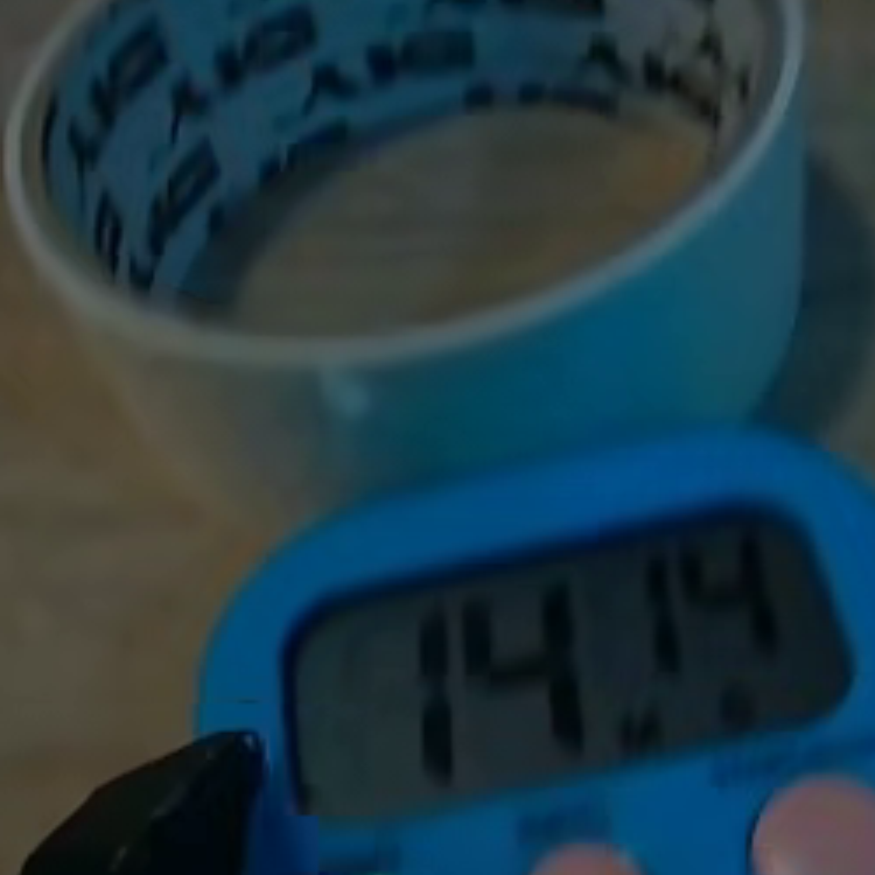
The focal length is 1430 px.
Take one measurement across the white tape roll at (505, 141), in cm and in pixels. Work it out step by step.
True size: about 7.9 cm
Edge pixels: (26, 243), (800, 80)
Size in the image = sqrt((800 - 26)^2 + (243 - 80)^2) = 791 px
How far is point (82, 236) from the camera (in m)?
0.15
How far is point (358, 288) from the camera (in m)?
0.18
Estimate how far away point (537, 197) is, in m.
0.18
